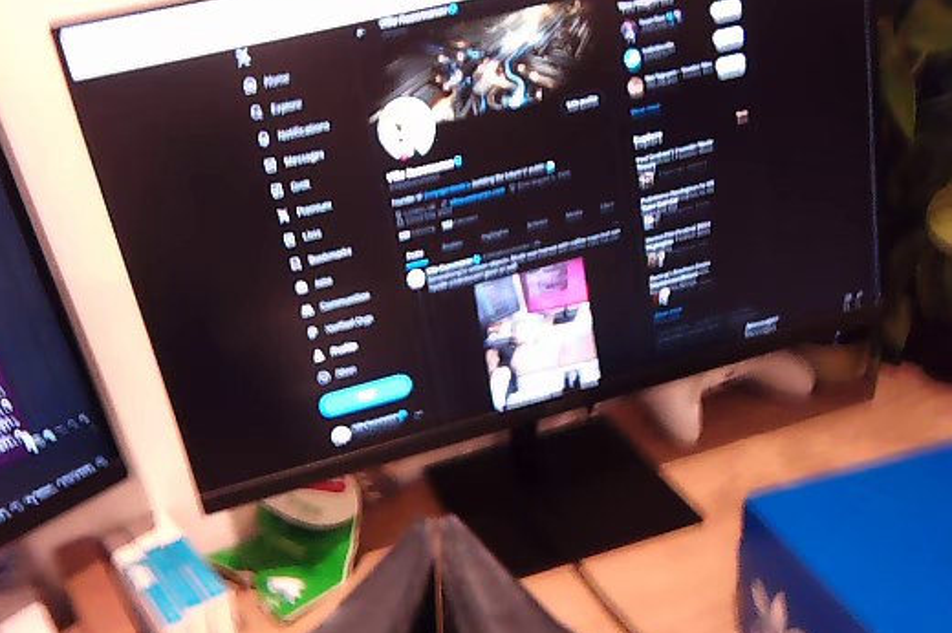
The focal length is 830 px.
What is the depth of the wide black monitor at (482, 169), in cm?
57.3
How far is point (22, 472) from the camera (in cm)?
55.1
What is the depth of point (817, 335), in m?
0.645
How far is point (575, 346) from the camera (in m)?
0.606
